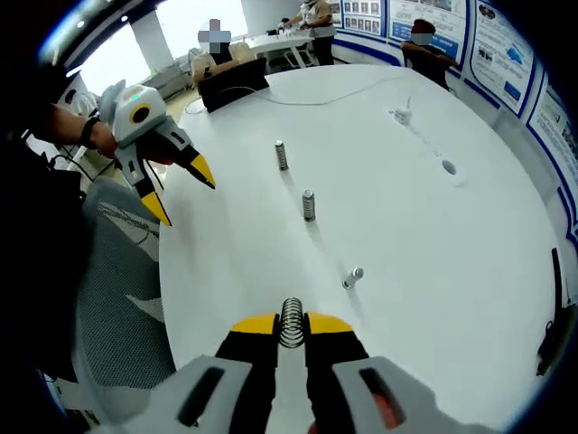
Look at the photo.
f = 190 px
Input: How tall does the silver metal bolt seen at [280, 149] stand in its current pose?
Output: 5.5 cm
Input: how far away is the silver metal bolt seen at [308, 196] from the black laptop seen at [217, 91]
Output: 51.3 cm
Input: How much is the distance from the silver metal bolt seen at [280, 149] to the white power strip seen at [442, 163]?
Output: 34.1 cm
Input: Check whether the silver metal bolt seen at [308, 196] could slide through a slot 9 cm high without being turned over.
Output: Yes
